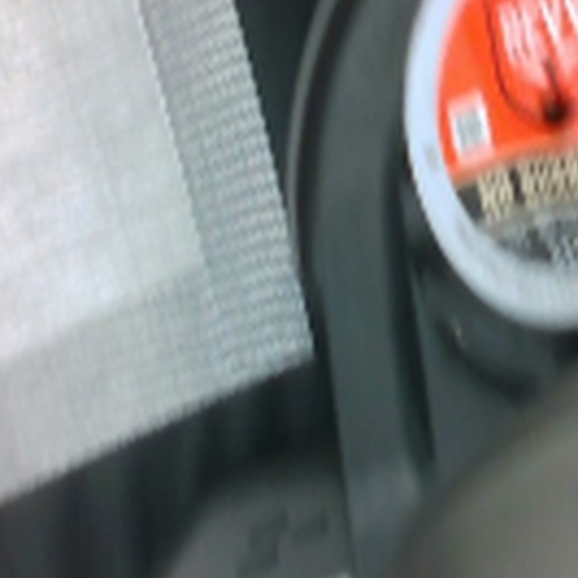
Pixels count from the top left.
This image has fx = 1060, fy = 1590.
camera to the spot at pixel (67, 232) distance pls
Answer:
50.6 centimeters.
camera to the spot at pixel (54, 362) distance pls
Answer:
51.8 centimeters.
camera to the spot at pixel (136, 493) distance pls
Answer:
52.0 centimeters.
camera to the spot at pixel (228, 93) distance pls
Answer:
48.2 centimeters.
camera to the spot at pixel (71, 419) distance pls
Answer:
52.1 centimeters.
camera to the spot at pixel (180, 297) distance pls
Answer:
50.2 centimeters.
